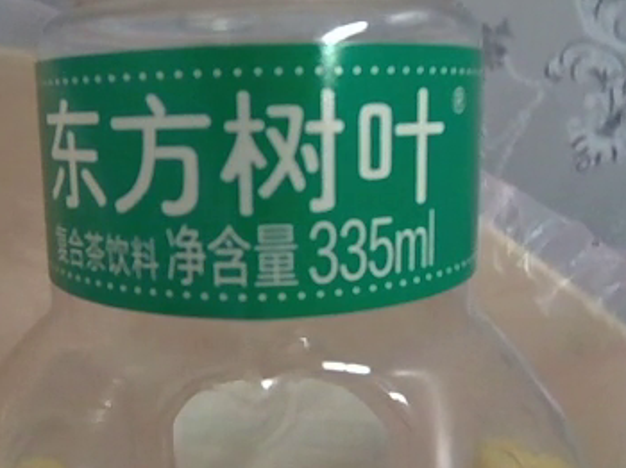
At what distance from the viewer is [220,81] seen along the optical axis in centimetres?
7.1

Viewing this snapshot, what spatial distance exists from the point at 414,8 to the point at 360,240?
3.1cm

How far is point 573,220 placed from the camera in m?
0.160

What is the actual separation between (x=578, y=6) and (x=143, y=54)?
91 mm

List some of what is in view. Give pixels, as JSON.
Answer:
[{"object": "green-banded clear bottle", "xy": [260, 206]}]

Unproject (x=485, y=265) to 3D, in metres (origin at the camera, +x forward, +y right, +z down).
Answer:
(0.135, 0.032, 0.006)

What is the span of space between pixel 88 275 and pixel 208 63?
1.08 inches

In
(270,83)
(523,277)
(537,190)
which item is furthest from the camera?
(537,190)

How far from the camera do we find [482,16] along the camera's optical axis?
0.136 metres

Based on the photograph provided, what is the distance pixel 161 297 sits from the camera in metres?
0.074

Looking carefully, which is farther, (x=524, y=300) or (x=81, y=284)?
(x=524, y=300)

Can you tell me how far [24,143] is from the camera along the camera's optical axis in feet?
0.451

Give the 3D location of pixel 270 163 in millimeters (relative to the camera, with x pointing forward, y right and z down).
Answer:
(72, -4, -7)

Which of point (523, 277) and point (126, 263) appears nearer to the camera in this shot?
point (126, 263)

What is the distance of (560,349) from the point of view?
12.9cm

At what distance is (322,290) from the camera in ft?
0.246

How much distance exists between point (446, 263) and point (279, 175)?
0.082 ft

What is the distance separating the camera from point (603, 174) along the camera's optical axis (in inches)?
5.96
